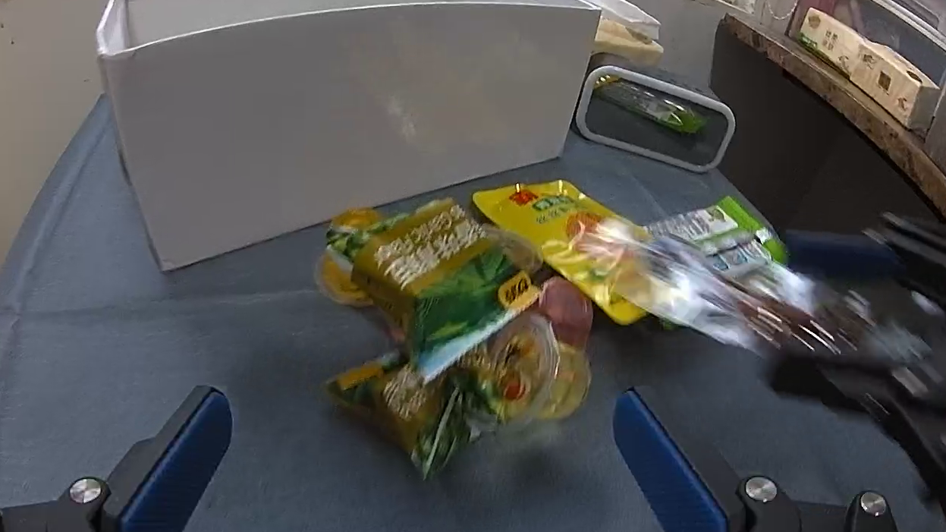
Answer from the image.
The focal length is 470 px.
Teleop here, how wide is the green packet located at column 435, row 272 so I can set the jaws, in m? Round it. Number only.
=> 0.05
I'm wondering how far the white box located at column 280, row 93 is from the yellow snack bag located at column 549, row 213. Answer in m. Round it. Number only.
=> 0.16
